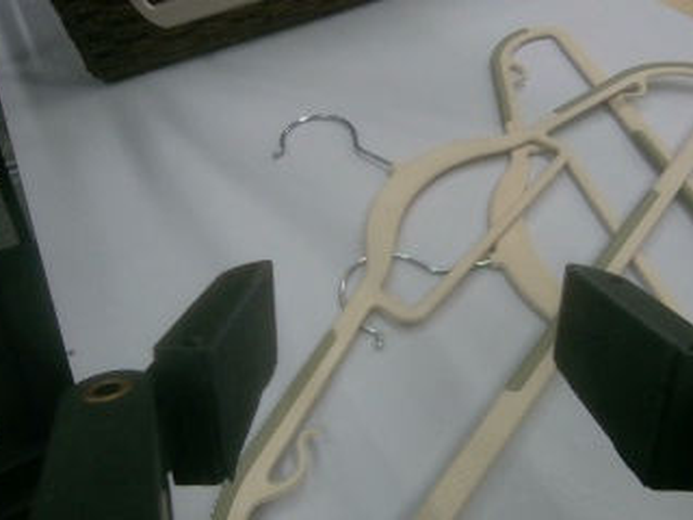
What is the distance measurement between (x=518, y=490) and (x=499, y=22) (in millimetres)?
353

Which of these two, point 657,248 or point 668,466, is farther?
point 657,248

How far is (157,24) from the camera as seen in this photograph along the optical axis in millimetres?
331

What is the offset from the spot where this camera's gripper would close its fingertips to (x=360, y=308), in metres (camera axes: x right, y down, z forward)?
(-0.008, 0.017, 0.112)

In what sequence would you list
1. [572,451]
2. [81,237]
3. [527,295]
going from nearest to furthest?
[572,451], [527,295], [81,237]

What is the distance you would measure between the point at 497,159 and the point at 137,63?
0.854 ft

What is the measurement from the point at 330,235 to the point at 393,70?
0.16m

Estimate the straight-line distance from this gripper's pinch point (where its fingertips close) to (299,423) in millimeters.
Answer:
109

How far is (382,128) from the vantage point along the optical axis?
0.30 meters

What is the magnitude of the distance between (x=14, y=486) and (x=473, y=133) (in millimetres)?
323

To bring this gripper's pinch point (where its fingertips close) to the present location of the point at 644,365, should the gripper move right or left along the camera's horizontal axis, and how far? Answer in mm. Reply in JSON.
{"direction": "right", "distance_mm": 32}

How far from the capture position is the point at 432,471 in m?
0.18

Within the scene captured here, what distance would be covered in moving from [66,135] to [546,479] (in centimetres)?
33.6

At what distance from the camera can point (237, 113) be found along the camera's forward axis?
319 millimetres

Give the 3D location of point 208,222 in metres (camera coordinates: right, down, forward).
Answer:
(-0.075, -0.021, 0.264)

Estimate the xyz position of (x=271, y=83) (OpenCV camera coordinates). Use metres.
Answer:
(-0.053, -0.126, 0.339)

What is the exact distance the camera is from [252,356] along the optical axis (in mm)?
86

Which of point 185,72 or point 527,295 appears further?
point 185,72

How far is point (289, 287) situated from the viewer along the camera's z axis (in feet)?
0.78

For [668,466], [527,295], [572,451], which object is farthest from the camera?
[527,295]

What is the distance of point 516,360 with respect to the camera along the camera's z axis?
207 millimetres

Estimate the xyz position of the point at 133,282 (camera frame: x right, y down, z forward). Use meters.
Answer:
(-0.107, 0.011, 0.243)

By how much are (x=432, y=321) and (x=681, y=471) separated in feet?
0.50

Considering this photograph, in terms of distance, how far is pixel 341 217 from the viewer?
261 millimetres

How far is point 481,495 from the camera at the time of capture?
17.6 cm

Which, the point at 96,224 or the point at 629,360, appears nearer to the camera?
the point at 629,360

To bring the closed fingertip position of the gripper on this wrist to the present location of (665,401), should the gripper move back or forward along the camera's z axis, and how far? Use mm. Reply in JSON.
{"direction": "back", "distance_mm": 45}
